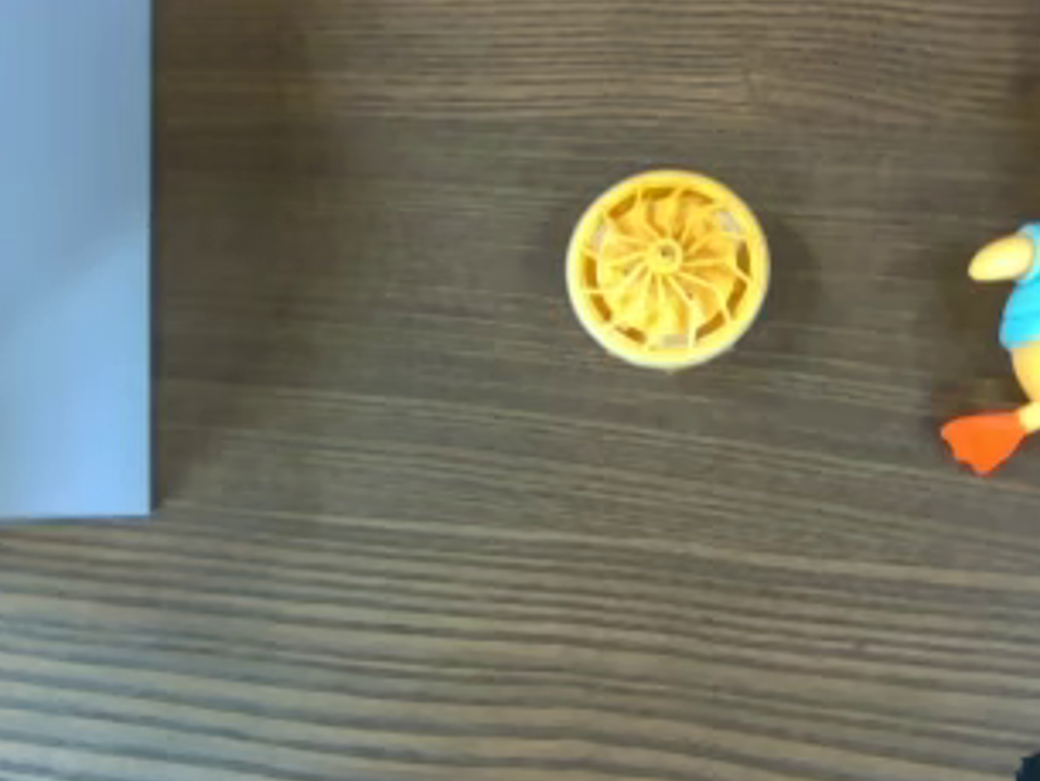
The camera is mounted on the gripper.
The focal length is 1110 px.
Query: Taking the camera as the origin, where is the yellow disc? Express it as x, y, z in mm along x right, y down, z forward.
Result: (47, -30, 283)
